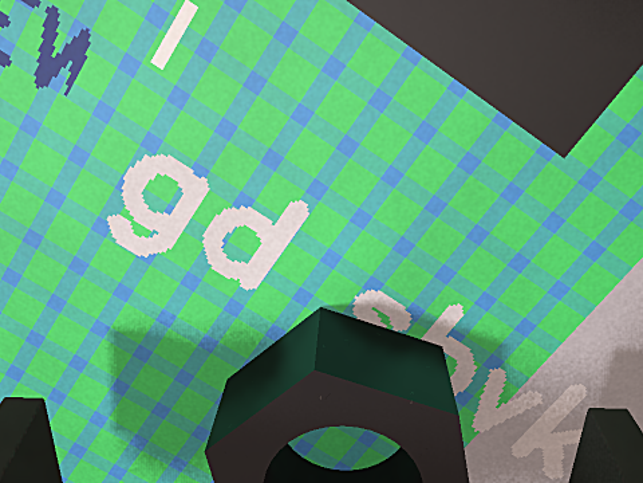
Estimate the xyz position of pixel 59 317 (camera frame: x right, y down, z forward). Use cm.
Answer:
(-4.6, 1.3, 12.0)

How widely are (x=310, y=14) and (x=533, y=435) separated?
0.272 feet

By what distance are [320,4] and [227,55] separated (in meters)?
0.016

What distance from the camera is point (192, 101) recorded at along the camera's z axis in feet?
0.347

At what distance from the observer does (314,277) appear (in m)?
0.115

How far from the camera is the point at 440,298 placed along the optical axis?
116 mm

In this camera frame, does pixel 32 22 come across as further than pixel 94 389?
No

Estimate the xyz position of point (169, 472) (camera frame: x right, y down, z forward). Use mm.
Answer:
(-29, 44, 131)

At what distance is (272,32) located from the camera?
102 mm

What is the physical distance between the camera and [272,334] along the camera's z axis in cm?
12.0

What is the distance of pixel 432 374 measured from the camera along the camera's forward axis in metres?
0.108

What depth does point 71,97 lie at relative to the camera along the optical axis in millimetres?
106

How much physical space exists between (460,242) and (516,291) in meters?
0.013

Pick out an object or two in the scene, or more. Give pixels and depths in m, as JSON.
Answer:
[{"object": "nut", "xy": [339, 391], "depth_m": 0.099}]

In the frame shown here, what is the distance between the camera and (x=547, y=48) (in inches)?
3.97

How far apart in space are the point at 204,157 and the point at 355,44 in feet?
0.096
